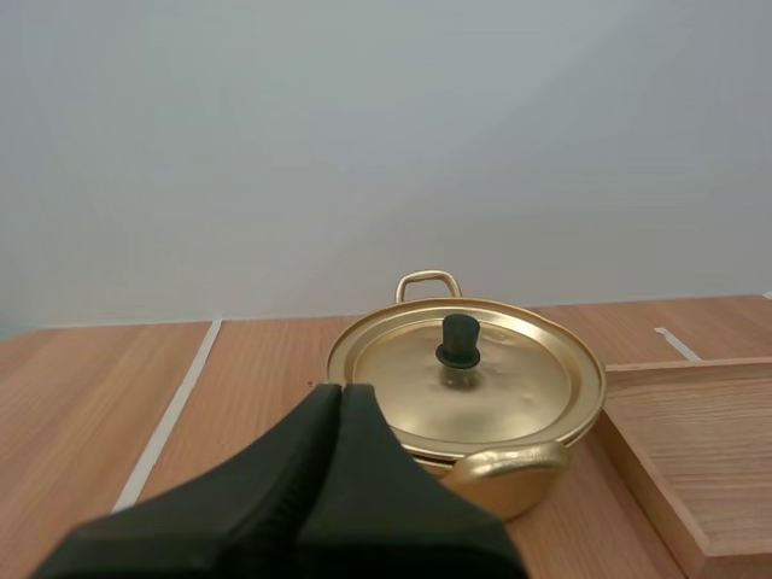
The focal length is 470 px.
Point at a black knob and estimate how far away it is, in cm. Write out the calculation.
Position in the image: (456, 352)
Opposite edges: (457, 314), (457, 368)
Size in the image = 368 − 314 = 54 px
True size ≈ 3.3 cm
Depth = focal length × true size ÷ size in the image = 470 × 3.3 ÷ 54 = 28.7 cm
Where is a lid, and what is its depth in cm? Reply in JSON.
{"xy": [471, 374], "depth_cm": 27.5}
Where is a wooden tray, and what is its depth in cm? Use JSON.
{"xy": [684, 427], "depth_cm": 32.5}
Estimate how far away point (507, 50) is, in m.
0.395
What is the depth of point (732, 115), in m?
0.434
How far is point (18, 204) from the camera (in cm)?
42.4
